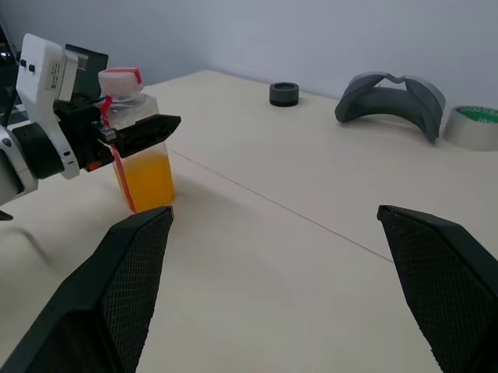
Can I get the width of the cap at (123, 81)? (in centimetres)
Something like 3.8 centimeters.
depth of the cap at (123, 81)
(in centimetres)
The cap at (123, 81) sits about 28.1 centimeters away.
